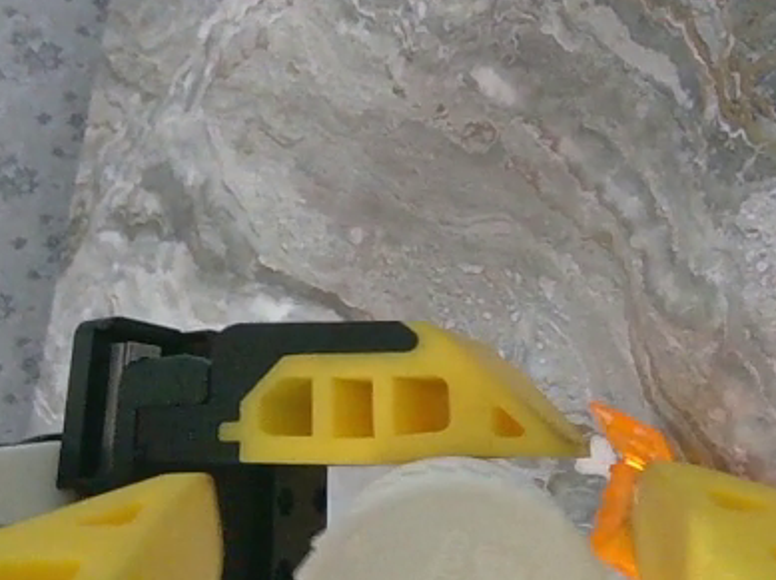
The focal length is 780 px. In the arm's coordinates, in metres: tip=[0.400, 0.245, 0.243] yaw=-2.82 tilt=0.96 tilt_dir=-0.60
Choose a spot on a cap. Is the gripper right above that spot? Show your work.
Cap: pixel (445, 579)
Going straight down, the gripper lands at: (437, 503)
Gap right in the image ≈ 0.000 m
Gap up in the image ≈ -0.009 m
Image right, in the arm's axes = (cos(yaw), sin(yaw)) = (cos(-2.82), sin(-2.82)) = (-0.949, -0.316)
Image up, in the arm's axes = (-sin(yaw), cos(yaw)) = (0.316, -0.949)
Move = gap right × image right + gap up × image up = 0.000 × (-0.949, -0.316) + (-0.009) × (0.316, -0.949) = (-0.003, 0.009) m
Target = tip + move = (0.400, 0.245) + (-0.003, 0.009) = (0.397, 0.254) m
Distance to move = √((-0.003)² + 0.009²) = 0.009 m
Lined up (within 0.02 m)? 0.009 < 0.02, so yes
